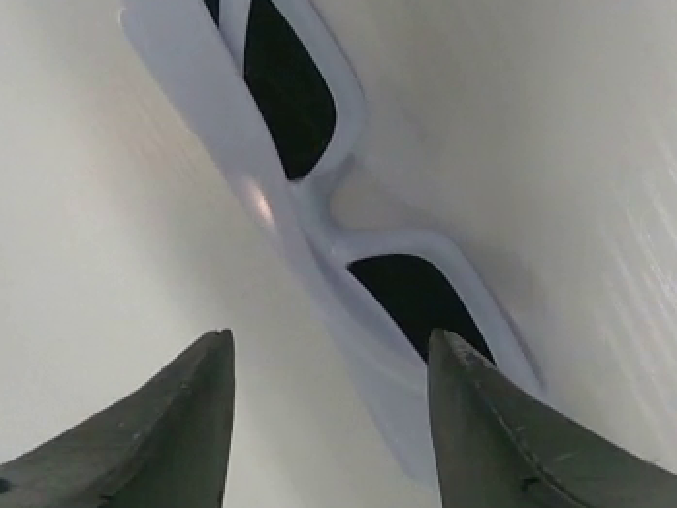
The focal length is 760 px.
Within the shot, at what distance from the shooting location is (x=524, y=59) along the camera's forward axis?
156 millimetres

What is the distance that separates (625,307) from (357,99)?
0.075 metres

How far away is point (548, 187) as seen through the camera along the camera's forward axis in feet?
0.534

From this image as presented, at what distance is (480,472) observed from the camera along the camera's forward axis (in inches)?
3.72

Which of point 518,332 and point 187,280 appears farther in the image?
point 187,280

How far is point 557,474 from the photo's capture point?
0.258 feet

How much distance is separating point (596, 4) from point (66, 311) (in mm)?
181

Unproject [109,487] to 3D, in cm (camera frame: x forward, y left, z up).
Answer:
(7.4, 2.3, -2.3)

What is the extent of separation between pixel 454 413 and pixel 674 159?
0.075 metres

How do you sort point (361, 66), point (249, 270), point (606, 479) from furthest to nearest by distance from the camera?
point (249, 270) > point (361, 66) > point (606, 479)

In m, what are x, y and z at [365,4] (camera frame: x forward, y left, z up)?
(0.166, -0.006, 0.054)

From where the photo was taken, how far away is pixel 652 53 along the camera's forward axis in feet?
0.477

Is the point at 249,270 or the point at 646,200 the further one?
the point at 249,270

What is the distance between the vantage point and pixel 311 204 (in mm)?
186

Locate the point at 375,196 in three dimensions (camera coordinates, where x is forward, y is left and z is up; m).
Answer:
(0.181, -0.009, 0.014)

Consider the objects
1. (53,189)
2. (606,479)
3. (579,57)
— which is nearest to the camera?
(606,479)

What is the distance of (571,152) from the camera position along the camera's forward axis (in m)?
0.158

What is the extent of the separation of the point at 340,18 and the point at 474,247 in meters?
0.060

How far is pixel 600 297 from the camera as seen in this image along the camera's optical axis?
166 millimetres

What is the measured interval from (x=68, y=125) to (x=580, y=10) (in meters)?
0.142

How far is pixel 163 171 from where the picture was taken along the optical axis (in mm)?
207

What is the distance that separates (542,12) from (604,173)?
0.115ft
